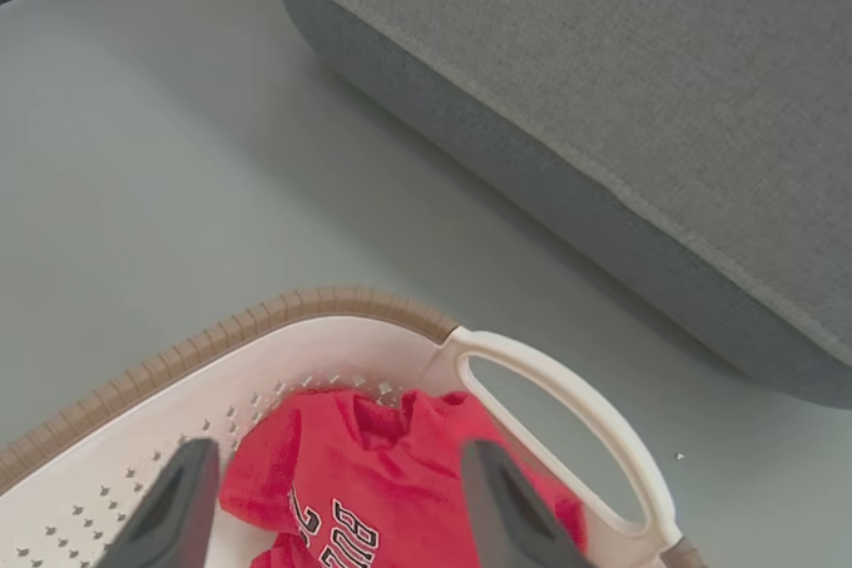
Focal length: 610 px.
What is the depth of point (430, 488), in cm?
23.2
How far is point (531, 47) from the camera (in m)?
0.338
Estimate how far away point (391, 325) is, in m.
0.251
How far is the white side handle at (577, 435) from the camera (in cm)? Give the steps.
Physical span ≈ 10.3 cm
Edges: (473, 331), (680, 538)
Span in pixels = √((680 - 473)² + (538 - 331)²) = 293 px
Distance = focal length × physical span / span in pixels = 610 × 10.3 / 293 = 21.4 cm
